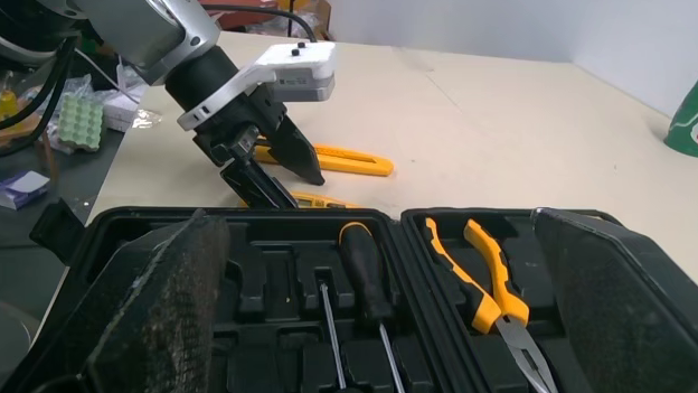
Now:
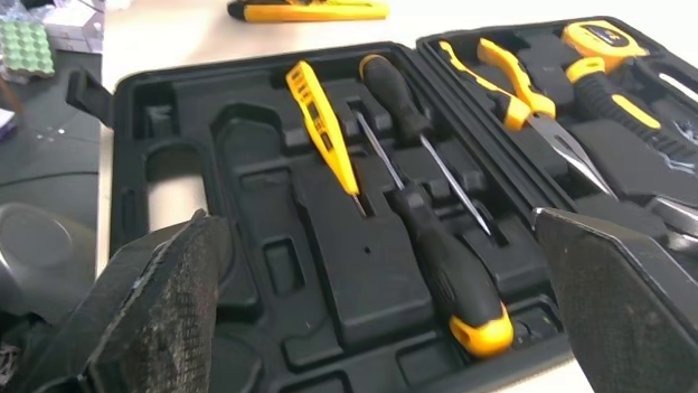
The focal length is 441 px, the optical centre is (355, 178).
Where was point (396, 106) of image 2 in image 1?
[362, 286]
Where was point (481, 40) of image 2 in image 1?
[469, 221]
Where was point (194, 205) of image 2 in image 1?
hidden
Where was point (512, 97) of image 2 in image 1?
[485, 294]
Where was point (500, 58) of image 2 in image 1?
[484, 244]
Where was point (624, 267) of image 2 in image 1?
on the gripper
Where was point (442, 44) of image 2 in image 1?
[427, 220]
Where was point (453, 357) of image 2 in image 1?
out of view
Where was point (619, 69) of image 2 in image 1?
hidden
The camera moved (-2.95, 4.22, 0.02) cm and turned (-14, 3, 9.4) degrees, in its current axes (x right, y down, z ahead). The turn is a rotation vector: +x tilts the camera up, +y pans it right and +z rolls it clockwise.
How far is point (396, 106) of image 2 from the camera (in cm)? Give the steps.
Match in image 1: (362, 286)
Lens distortion: small
With the camera's turn undone = (362, 286) rotated by (14, -3, -9.4) degrees = (347, 176)
Parallax in y = 176 - 106 = 70 px
Pixels from centre = 176 - 178 = -2 px
Depth = (focal length * move down - pixels from centre * move ahead) / parallax = (441 * 4.22 - (-2) * 0.02) / 70 = (1861.02 - (-0.04)) / 70 = 1861.06 / 70 = 26.6 cm
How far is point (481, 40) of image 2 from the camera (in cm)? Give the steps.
Match in image 1: (469, 221)
Lens distortion: small
With the camera's turn undone = (469, 221) rotated by (14, -3, -9.4) degrees = (442, 96)
Parallax in y = 96 - 40 = 56 px
Pixels from centre = 96 - 178 = -82 px
Depth = (focal length * move down - pixels from centre * move ahead) / parallax = (441 * 4.22 - (-82) * 0.02) / 56 = (1861.02 - (-1.64)) / 56 = 1862.66 / 56 = 33.3 cm
